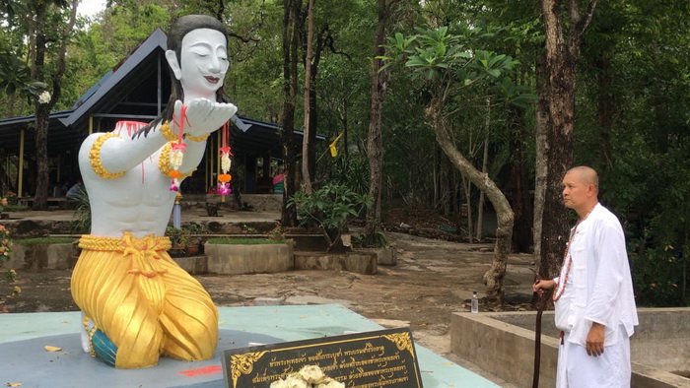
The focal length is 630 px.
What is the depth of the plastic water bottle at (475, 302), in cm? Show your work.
Edge pixels: (475, 291), (475, 313)
Real size ≈ 24.9 cm
Size in the image = 313 - 291 = 22 px
Depth = focal length · real size / size in the image = 630 · 24.9 / 22 = 713.0 cm
